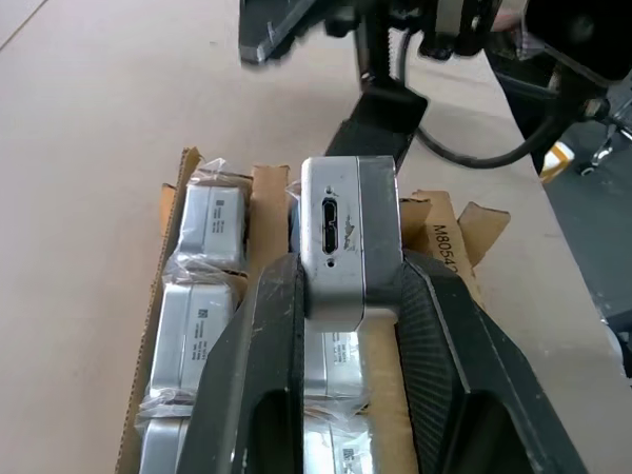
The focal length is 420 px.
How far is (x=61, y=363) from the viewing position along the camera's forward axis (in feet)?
0.52

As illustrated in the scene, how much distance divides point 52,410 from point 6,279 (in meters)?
0.06

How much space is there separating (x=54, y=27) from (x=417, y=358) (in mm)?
335

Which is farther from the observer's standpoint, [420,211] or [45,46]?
[45,46]

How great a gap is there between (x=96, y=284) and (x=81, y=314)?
1.5 cm

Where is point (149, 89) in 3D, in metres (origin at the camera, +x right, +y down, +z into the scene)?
(-0.109, -0.096, 0.269)

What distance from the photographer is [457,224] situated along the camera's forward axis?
20.4cm

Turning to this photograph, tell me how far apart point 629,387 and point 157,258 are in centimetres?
24.6

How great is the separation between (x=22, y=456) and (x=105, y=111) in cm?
18.9

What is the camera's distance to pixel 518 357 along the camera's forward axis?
0.07m

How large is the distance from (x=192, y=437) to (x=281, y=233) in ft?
0.42

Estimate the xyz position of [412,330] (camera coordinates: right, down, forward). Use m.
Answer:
(0.019, 0.018, 0.082)

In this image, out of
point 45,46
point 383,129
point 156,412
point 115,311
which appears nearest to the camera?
point 156,412

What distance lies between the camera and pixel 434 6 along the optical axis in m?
0.13

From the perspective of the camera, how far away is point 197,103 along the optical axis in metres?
0.27

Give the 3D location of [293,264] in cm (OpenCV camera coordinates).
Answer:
(-0.5, 0.6, 9.4)

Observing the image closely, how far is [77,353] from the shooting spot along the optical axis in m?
0.16

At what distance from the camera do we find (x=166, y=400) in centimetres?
12.7

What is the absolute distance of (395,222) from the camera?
0.09 meters

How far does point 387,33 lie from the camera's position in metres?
0.15

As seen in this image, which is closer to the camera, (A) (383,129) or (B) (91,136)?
(A) (383,129)

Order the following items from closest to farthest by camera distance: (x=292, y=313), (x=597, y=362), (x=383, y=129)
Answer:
(x=292, y=313) → (x=383, y=129) → (x=597, y=362)

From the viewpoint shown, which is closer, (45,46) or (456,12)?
(456,12)
